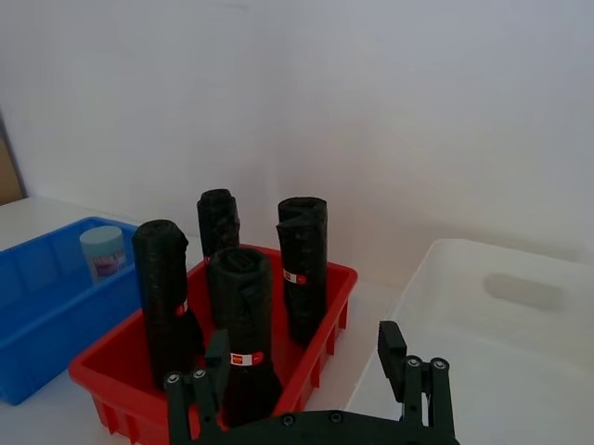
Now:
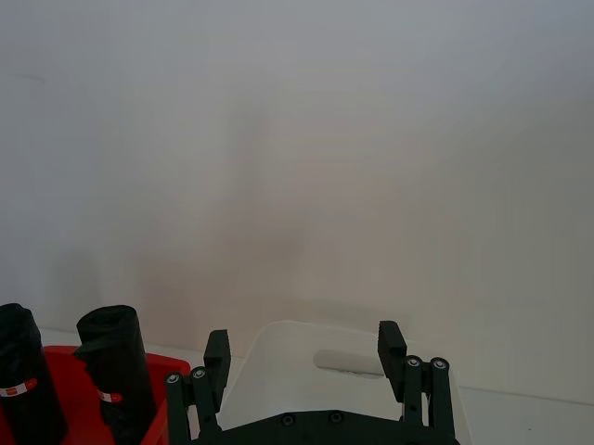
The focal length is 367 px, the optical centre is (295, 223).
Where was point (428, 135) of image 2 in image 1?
out of view
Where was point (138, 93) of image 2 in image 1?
[329, 13]
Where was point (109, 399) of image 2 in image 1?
[295, 280]
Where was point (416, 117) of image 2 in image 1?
out of view
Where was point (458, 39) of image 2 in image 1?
out of view
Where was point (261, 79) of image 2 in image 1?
out of view
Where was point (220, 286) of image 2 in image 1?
[382, 210]
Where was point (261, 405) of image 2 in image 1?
[424, 320]
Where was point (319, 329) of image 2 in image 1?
[496, 250]
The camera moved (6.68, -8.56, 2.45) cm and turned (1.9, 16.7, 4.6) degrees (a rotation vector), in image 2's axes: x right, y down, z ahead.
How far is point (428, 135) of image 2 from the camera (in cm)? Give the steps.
Same point in image 1: out of view, so can't triangulate
Estimated depth ~ 36.6 cm
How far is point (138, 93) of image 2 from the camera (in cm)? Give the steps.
Same point in image 1: (329, 13)
Lens distortion: small
With the camera's turn undone = (329, 13) rotated by (-1.9, -16.7, -4.6) degrees = (205, 27)
Parallax in x = 205 - 138 = 67 px
Pixels from centre = 205 - 295 = -90 px
Depth = (focal length * move right - pixels from centre * move ahead) / parallax = (367 * 6.68 - (-90) * 2.45) / 67 = (2451.56 - (-220.5)) / 67 = 2672.06 / 67 = 39.9 cm
